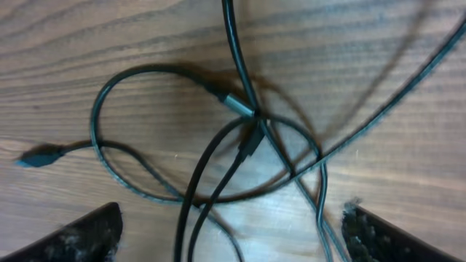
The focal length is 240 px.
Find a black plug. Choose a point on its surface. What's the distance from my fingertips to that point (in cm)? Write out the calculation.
Where the fingertips would meet: at (231, 215), depth ≈ 9.5 cm
Black plug: at (42, 155), depth ≈ 20.4 cm
Forward = object depth − fingertip depth = 20.4 − 9.5 = 10.9 cm
Right of the fingertips ≈ -16.6 cm
Down from the fingertips ≈ -1.3 cm
Distance = √(forward² + right² + down²) = √(10.9² + (-16.6)² + (-1.3)²) = 19.9 cm
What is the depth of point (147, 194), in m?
0.213
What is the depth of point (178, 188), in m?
0.205
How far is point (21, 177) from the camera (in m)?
0.226
